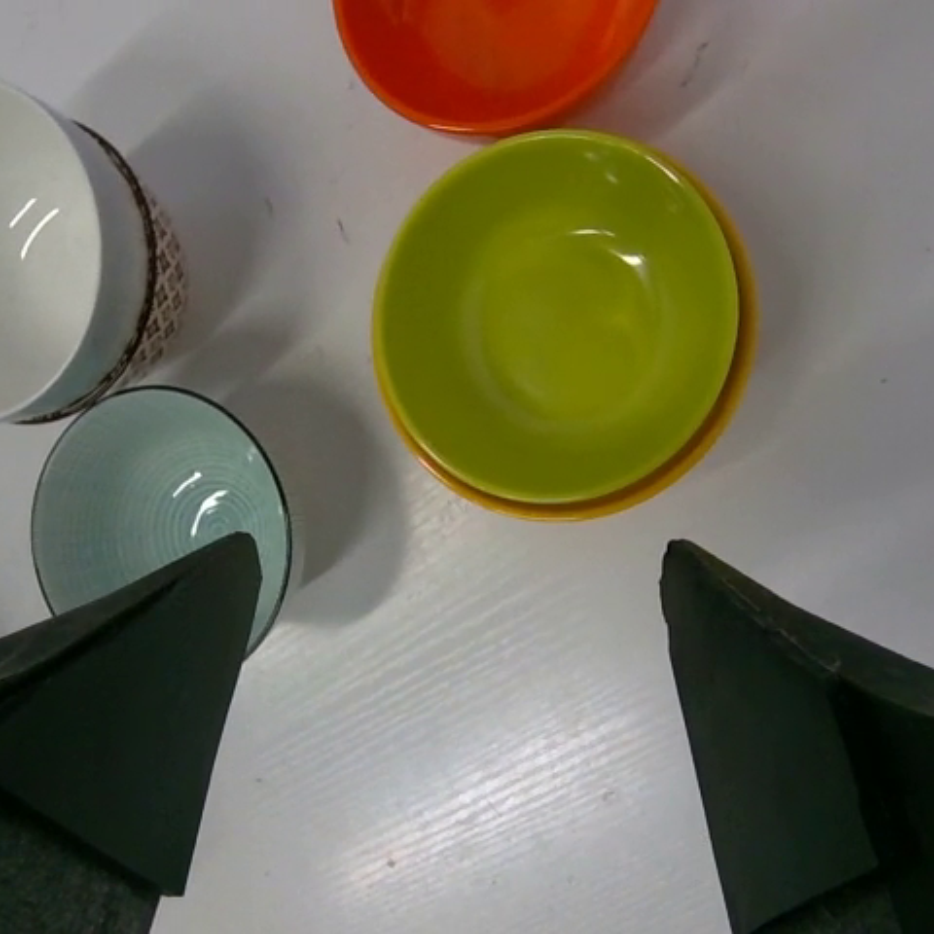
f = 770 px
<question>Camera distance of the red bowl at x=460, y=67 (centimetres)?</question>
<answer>roughly 28 cm</answer>
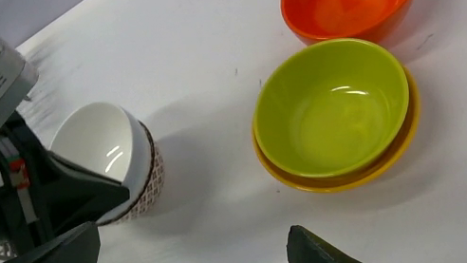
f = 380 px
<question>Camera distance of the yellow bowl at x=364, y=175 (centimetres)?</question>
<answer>roughly 26 cm</answer>
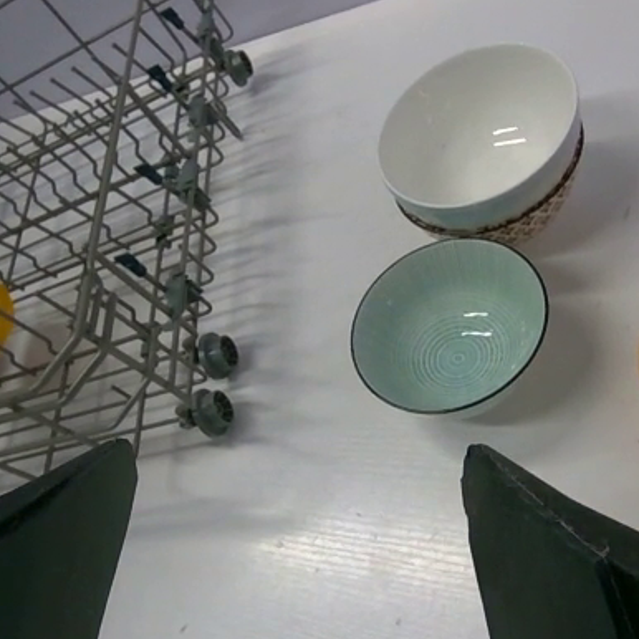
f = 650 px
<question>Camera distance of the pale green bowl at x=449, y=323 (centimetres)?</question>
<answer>roughly 39 cm</answer>
